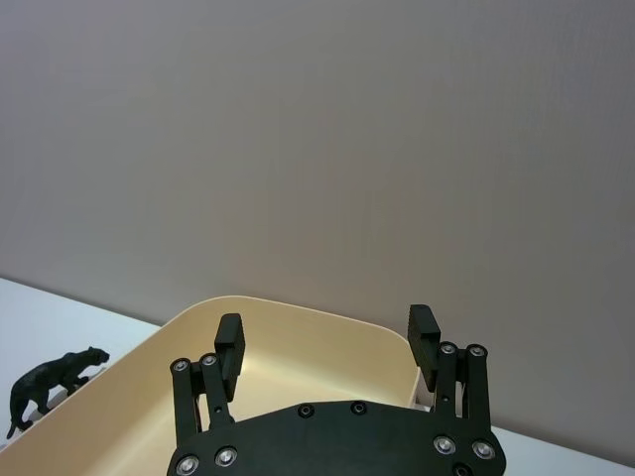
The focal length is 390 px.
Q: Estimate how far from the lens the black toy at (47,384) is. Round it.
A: 15 inches
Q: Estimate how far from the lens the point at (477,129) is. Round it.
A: 10 inches
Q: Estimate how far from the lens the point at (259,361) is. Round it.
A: 16 inches
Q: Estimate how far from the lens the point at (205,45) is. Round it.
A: 13 inches
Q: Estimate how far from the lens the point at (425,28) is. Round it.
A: 10 inches
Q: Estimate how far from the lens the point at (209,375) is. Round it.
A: 6 inches
